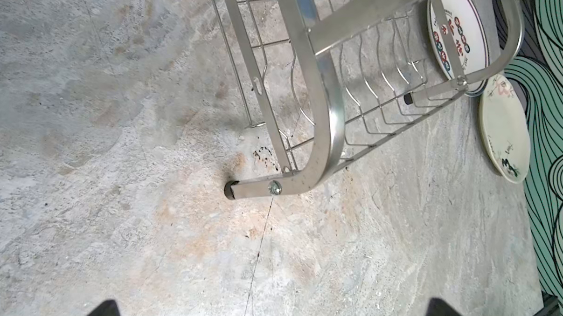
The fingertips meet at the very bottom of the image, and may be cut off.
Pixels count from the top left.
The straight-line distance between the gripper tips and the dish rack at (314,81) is 3.8 inches.
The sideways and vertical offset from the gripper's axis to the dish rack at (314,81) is 0.9 inches right and 1.6 inches up.
